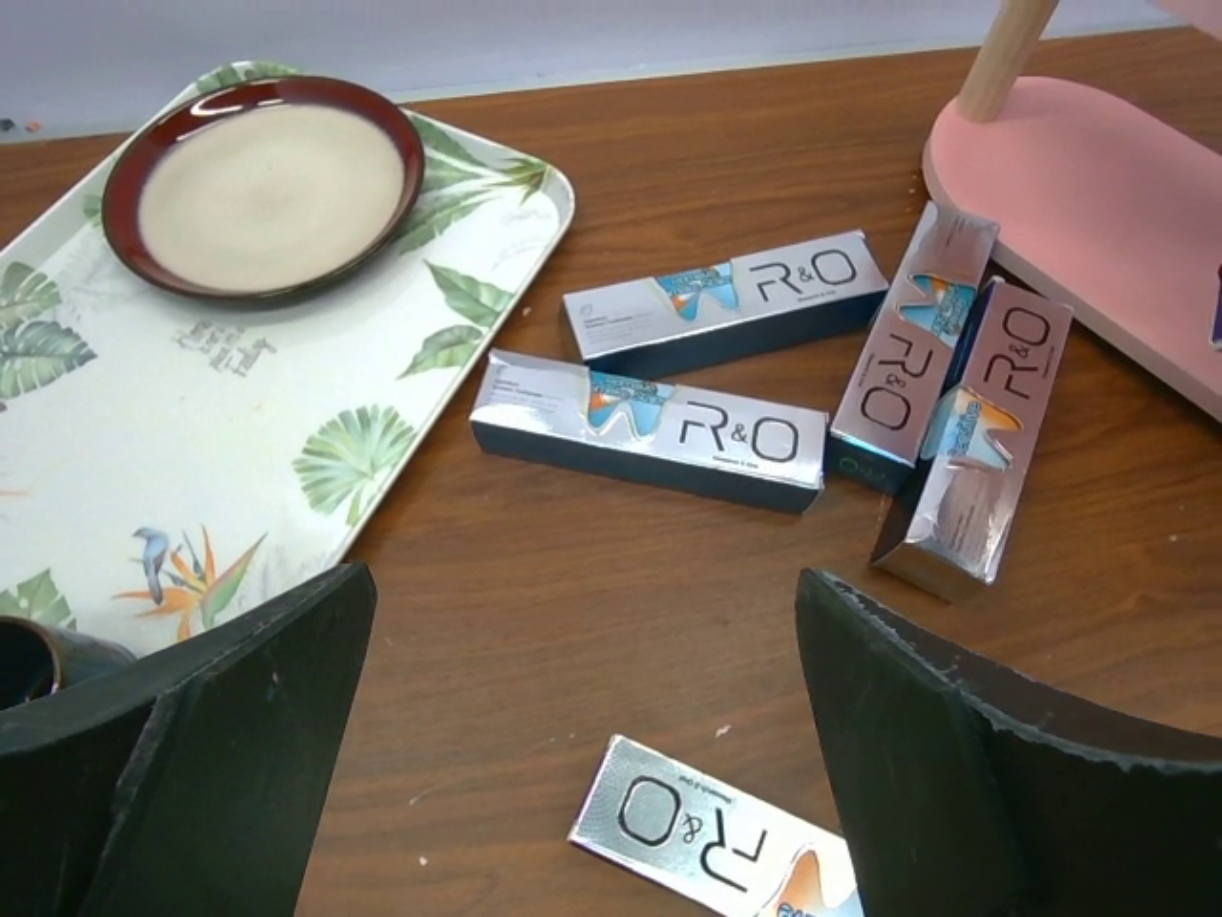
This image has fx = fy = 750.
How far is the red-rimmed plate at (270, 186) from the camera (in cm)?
46.4
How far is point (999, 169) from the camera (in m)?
0.493
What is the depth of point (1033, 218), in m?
0.475
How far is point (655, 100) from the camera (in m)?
0.557
